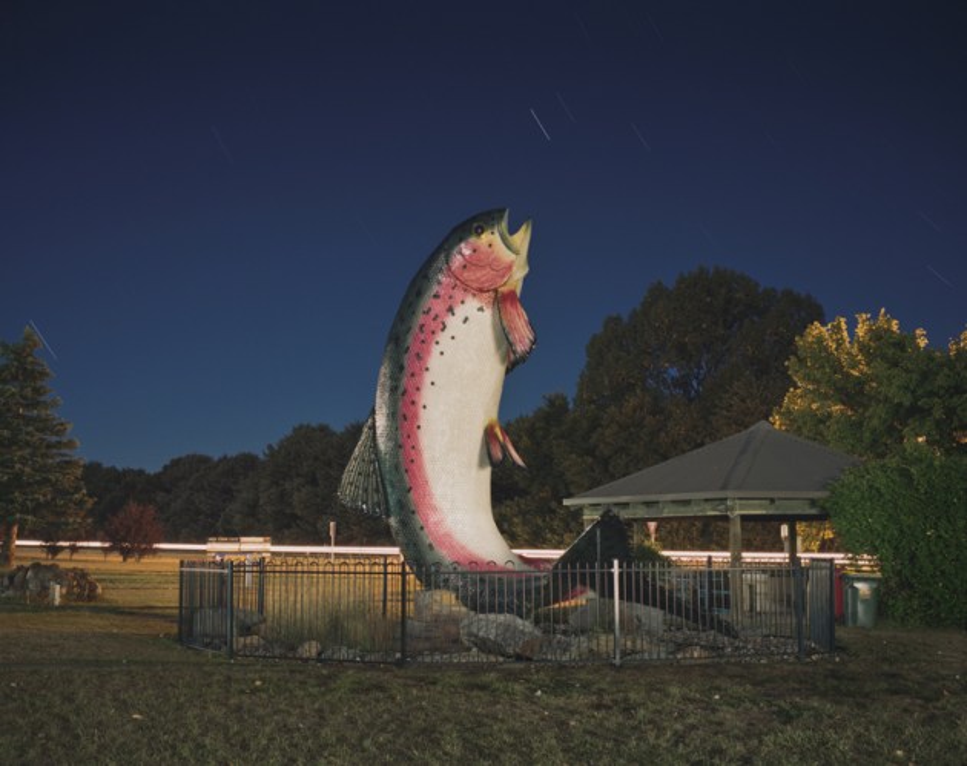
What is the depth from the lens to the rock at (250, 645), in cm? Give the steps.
Edges: (235, 644), (265, 644)
True size across the view ≈ 36.9 cm
Size in the image = 265 - 235 = 30 px
Focal length ≈ 1120 px
Depth = focal length × true size / size in the image = 1120 × 36.9 / 30 = 1377.6 cm
